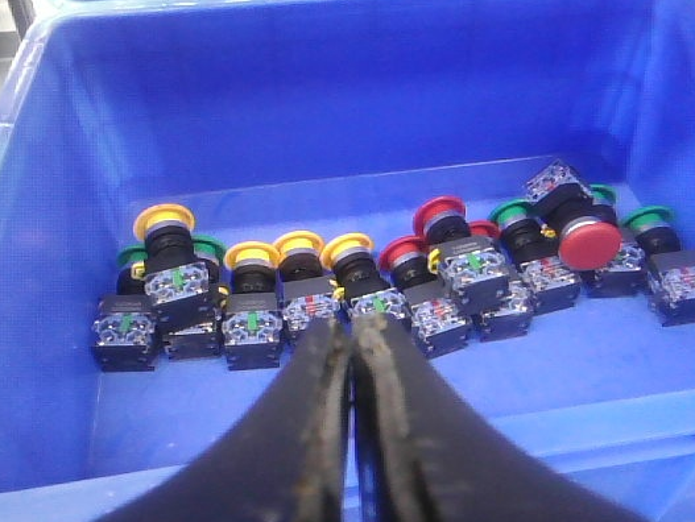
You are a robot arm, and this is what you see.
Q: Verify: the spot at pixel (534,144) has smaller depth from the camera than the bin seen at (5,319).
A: no
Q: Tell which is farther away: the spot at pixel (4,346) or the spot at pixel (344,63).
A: the spot at pixel (344,63)
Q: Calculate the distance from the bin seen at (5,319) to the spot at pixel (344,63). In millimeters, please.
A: around 267 millimetres
